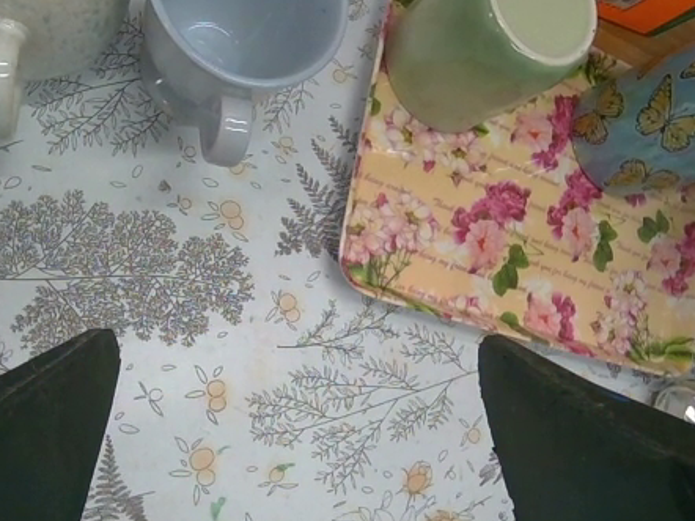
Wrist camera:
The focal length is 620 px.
If this photo were printed and then turned round through a full circle, which side would the green mug be on, right or left? Format: JSON
Answer: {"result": "right"}
With respect to the green mug, does a rightward slide of the gripper in the camera image move it toward it or away from it? Format: JSON
Answer: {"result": "toward it"}
